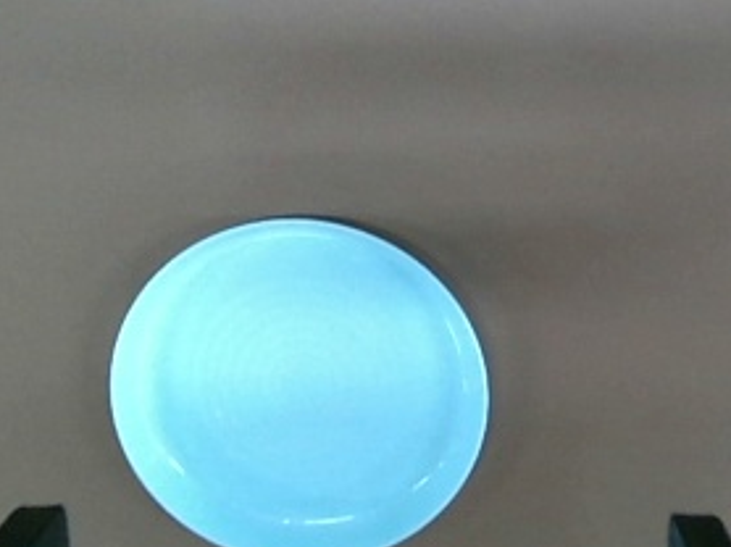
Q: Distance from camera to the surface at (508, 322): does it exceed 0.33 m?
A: Yes
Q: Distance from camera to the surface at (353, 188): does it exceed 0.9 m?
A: No
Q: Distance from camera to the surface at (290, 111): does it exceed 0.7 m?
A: No
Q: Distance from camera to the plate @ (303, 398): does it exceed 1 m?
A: No
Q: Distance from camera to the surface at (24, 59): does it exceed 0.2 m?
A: Yes
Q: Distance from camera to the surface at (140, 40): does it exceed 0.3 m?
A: Yes
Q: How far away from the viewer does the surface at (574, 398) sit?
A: 0.522 m
